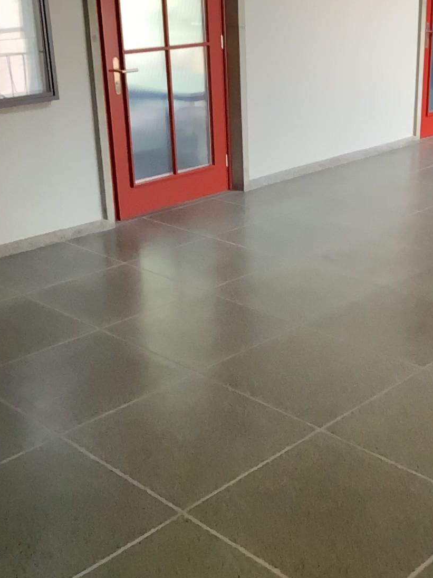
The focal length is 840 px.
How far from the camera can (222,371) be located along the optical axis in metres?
3.56

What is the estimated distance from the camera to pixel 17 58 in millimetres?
4902

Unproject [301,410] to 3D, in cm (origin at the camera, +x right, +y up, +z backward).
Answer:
(33, -47, -322)

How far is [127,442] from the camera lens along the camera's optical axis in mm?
3053

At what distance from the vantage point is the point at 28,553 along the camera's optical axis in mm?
2500

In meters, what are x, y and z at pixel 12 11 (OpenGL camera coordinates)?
(-1.16, 1.58, -4.81)

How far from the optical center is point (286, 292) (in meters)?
4.37

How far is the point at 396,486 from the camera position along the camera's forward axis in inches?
107

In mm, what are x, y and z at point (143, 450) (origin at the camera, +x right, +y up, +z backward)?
(-255, -569, -3000)

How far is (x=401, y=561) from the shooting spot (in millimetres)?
2389

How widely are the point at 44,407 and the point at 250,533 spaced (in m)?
1.13

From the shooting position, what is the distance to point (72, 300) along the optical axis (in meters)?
4.37

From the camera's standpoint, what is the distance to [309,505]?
104 inches
